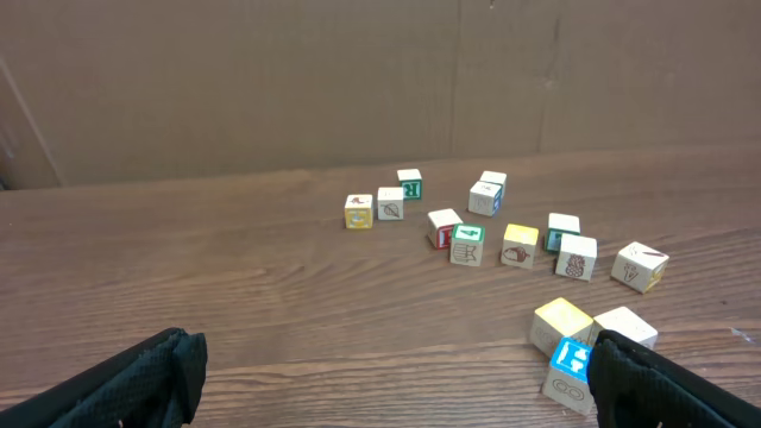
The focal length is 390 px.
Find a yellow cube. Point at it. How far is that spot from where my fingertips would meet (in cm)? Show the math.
Where the fingertips would meet: pixel (379, 352), depth ~ 9.5 cm
Yellow cube: pixel (561, 320), depth ~ 28.0 cm
Ahead = object depth - fingertip depth = 28.0 - 9.5 = 18.5 cm
Right of the fingertips ~ 13.1 cm
Down from the fingertips ~ 4.3 cm
Distance = sqrt(ahead**2 + right**2 + down**2) = sqrt(18.5**2 + 13.1**2 + 4.3**2) = 23.1 cm
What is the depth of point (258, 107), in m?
0.590
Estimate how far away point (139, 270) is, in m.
0.401
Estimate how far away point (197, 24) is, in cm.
53.0
